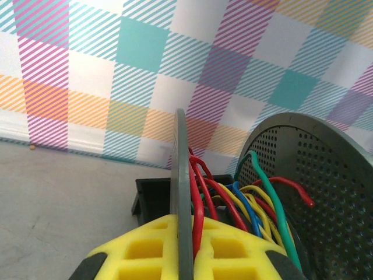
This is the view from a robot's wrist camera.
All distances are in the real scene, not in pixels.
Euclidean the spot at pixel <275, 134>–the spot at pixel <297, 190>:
3.8 centimetres.
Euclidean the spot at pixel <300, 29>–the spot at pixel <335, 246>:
45.8 centimetres.
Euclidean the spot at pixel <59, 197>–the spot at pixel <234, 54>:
46.8 centimetres.
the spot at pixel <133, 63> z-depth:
45.9 centimetres.
